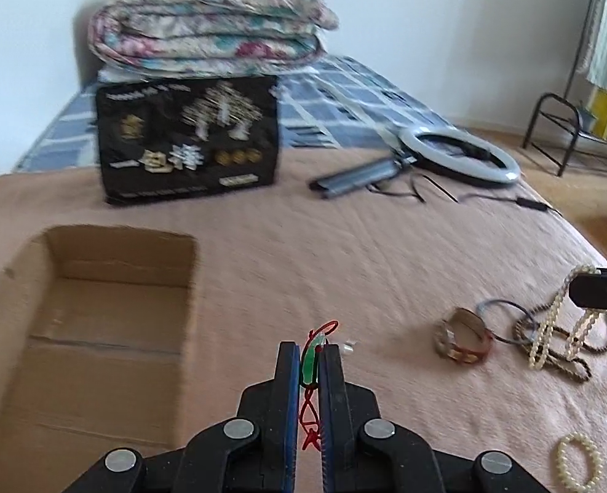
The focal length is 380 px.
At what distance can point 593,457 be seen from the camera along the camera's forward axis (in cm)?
22.6

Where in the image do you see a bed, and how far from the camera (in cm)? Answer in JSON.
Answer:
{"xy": [428, 264], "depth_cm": 41.5}

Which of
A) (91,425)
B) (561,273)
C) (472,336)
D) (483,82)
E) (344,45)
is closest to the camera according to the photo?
(91,425)

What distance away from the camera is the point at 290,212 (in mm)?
465

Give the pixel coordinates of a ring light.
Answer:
(462, 153)

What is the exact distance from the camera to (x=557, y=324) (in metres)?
0.35

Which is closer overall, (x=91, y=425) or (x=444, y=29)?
(x=91, y=425)

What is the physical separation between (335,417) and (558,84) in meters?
2.60

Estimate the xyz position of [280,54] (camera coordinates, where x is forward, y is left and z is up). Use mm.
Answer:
(1050, 69, 584)

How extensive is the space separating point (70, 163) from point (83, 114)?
27.9 cm

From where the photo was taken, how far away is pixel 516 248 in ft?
1.53

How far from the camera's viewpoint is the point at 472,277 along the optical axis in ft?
1.33

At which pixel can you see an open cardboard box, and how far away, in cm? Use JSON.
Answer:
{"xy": [90, 356], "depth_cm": 26.4}

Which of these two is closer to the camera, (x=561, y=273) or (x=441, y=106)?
(x=561, y=273)

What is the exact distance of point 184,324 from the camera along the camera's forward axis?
306 millimetres

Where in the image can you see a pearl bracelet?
(579, 464)

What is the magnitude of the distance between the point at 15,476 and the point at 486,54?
7.324 ft

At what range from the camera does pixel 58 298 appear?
0.30m

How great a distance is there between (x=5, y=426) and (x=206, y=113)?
1.279 ft

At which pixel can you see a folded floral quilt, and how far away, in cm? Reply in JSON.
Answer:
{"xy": [213, 24], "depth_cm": 93.2}

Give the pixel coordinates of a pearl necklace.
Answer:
(544, 334)

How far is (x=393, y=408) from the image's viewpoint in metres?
0.27

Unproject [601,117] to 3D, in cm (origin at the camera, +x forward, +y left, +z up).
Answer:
(159.5, -171.2, 76.3)
